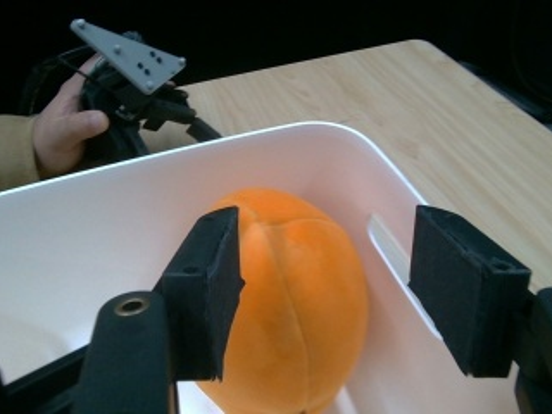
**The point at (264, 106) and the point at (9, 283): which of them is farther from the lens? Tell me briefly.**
Farther: the point at (264, 106)

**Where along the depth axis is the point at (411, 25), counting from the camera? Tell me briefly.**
1429 mm, roughly.

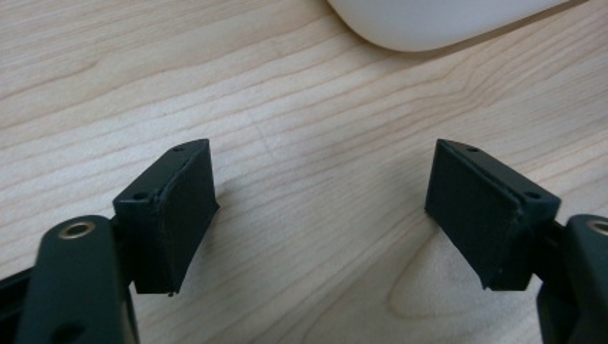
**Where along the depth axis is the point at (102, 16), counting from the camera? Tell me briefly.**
136 mm, roughly.

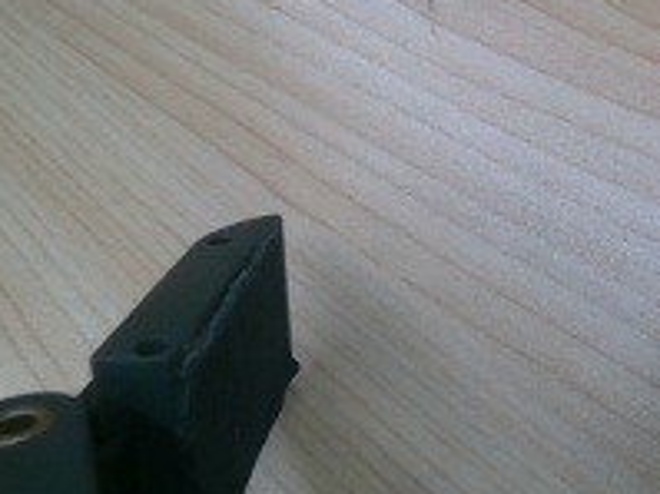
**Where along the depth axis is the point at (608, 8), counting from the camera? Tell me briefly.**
131 mm, roughly.

